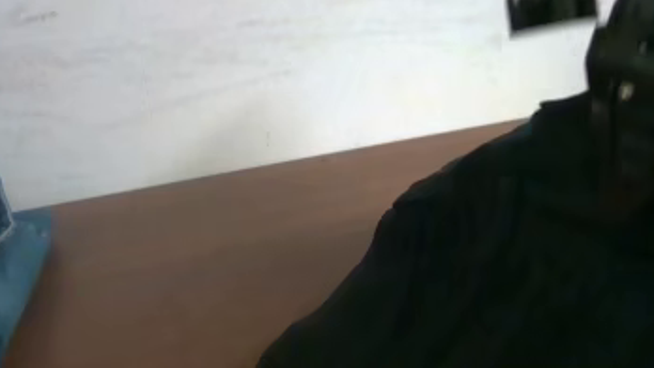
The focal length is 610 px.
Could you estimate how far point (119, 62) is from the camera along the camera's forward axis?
1.869 feet

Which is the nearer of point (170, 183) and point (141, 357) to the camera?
point (141, 357)

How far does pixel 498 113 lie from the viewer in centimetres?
71.0

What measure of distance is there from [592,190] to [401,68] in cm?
38.0

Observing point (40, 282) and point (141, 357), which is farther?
point (40, 282)

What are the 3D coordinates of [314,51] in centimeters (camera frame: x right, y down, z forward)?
(-1.1, -13.1, 61.7)

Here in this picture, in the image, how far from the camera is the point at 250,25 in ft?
1.937

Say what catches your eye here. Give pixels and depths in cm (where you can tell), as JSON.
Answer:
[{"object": "pale wall", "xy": [156, 29], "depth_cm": 56.8}, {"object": "trousers", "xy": [628, 344]}]

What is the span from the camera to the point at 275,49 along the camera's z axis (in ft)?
1.985

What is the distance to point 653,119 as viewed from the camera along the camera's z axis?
0.257 m

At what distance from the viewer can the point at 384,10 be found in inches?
24.47

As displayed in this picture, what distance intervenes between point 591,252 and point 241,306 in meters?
0.238

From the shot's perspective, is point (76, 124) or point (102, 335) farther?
point (76, 124)

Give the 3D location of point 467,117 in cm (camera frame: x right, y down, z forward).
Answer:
(16.2, -7.7, 69.7)

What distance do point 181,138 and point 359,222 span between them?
206mm

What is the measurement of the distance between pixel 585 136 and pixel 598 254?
0.062 m

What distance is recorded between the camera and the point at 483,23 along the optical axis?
65.9 centimetres

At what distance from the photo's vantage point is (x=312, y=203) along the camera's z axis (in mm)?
562
